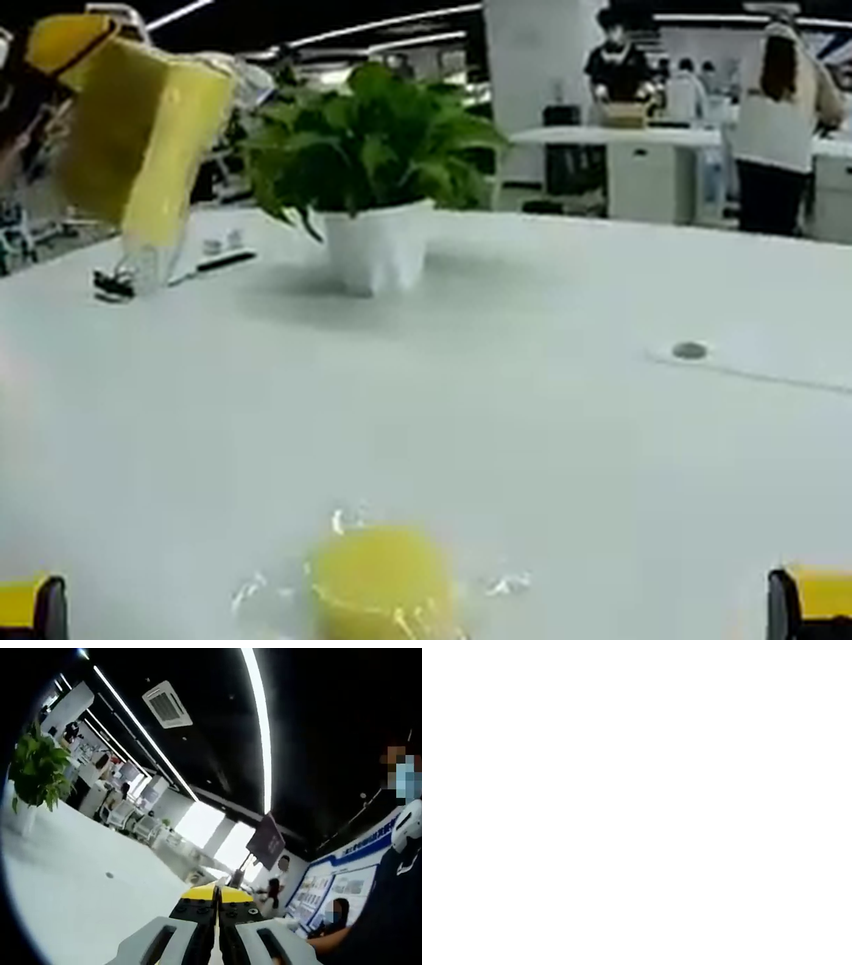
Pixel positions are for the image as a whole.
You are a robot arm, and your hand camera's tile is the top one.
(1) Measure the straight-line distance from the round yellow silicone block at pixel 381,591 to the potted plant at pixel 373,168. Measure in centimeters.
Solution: My estimate is 56.2 cm.
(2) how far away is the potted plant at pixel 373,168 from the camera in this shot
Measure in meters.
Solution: I'd estimate 0.734 m.
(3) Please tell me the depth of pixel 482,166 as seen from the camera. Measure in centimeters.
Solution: The camera is 85.8 cm from pixel 482,166.
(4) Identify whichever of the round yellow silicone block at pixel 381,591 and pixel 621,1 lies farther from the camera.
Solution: I think pixel 621,1.
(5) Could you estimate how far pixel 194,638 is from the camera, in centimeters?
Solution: About 29.7 cm.
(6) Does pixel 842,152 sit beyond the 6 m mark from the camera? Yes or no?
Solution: no
